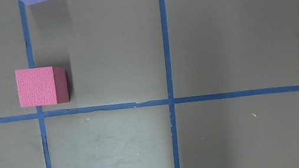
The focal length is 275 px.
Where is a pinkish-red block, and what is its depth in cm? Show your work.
Pixel: (41, 86)
Edge pixels: (17, 89), (67, 83)
Size in pixels = √((67 − 17)² + (89 − 83)²) = 50 px
Physical size ≈ 7.9 cm
Distance = focal length × physical size ÷ size in pixels = 275 × 7.9 ÷ 50 = 43.5 cm
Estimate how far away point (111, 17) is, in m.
0.473
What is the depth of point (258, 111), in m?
0.497
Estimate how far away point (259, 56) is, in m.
0.481
